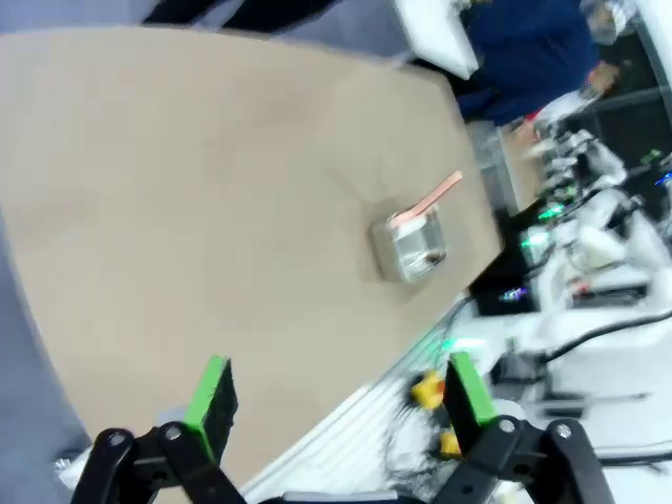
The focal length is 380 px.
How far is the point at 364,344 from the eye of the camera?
60.9 cm

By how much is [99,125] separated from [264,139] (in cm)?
23.9

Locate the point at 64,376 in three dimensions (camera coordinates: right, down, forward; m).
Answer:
(-0.264, 0.116, 0.295)

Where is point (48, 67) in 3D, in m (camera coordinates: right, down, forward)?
(-0.320, -0.213, 0.301)

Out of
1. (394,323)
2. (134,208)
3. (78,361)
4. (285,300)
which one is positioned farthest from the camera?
(394,323)

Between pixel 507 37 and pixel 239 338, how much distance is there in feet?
5.991

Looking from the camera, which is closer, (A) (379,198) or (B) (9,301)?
(A) (379,198)

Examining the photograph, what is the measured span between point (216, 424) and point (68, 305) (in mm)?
297

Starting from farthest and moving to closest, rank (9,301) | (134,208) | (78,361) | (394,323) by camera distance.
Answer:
(9,301) → (394,323) → (134,208) → (78,361)

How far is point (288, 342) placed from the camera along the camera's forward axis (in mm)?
502

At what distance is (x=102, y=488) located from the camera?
2.81 inches

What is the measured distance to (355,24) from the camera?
6.796 feet

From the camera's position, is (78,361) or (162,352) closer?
(78,361)

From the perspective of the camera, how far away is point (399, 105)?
2.763 feet

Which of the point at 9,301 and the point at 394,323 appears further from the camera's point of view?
the point at 9,301

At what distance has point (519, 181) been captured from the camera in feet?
6.619

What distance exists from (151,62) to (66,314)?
0.321 meters

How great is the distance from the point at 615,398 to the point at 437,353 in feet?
6.693

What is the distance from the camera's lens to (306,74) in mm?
616

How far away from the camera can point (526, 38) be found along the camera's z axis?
4.670ft

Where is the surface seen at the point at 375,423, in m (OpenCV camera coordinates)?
(0.092, 0.375, 0.807)

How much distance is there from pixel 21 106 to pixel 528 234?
216.1cm

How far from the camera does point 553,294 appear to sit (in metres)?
2.110
